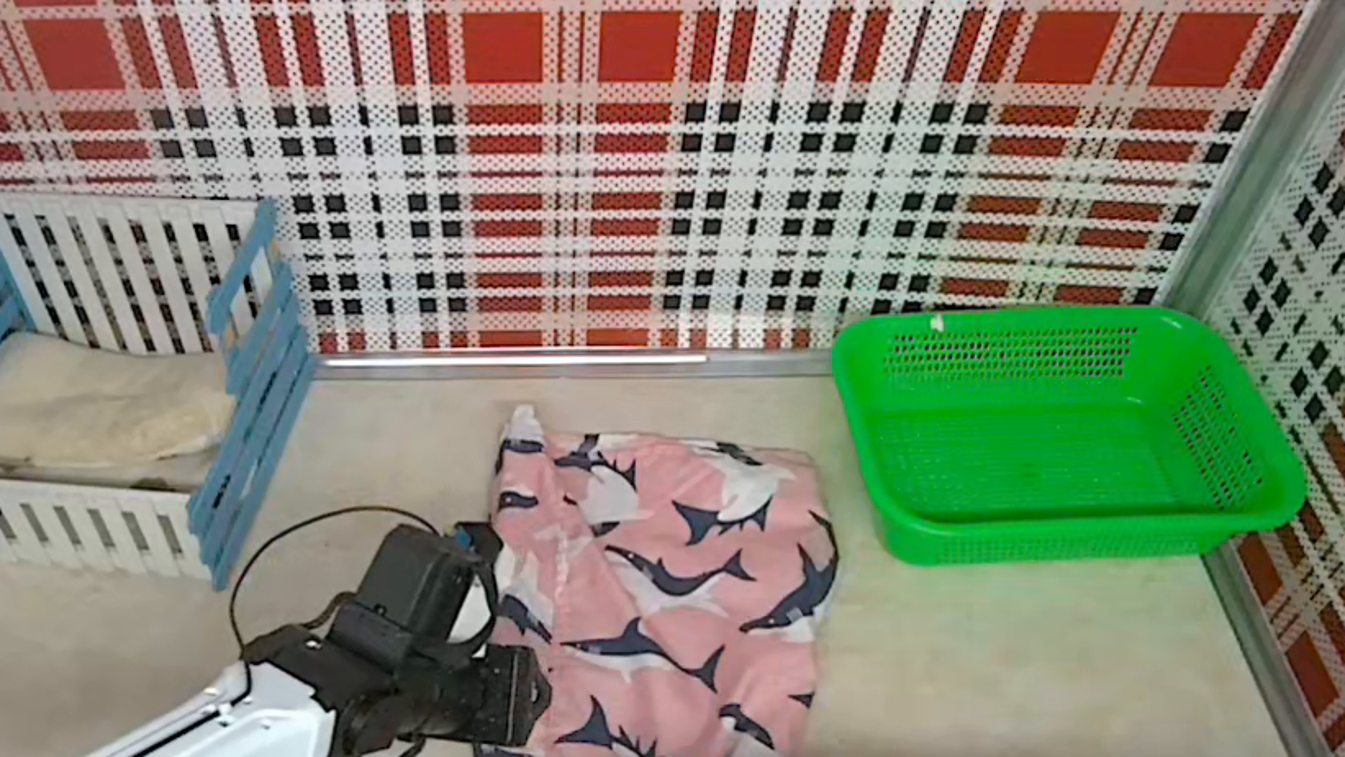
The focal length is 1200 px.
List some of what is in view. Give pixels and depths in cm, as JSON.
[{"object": "blue and white slatted crate", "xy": [95, 376], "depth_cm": 117.5}, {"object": "green plastic basket", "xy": [1047, 436], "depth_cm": 119.5}, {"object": "beige folded towel", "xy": [35, 402], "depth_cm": 114.0}]
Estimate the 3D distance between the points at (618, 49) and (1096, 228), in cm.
50.9
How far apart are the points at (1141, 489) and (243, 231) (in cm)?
87.1
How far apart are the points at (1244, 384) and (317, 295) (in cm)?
89.7
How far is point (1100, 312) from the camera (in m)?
1.211
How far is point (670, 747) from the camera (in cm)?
94.7
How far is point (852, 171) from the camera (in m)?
1.120
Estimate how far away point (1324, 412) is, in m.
1.018
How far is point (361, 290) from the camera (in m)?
1.243
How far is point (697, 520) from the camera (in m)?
1.098
